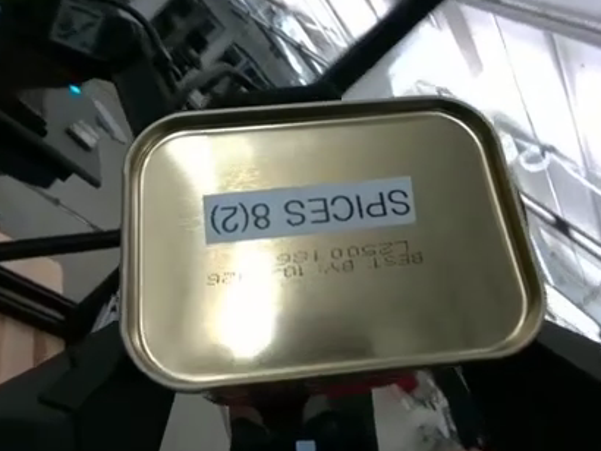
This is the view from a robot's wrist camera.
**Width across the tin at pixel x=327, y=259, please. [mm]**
43 mm

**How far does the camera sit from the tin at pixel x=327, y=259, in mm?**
71 mm

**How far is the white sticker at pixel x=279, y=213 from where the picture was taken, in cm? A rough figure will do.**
7 cm

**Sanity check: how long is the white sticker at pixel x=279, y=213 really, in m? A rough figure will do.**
0.03 m

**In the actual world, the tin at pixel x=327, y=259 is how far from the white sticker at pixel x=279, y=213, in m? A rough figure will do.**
0.01 m

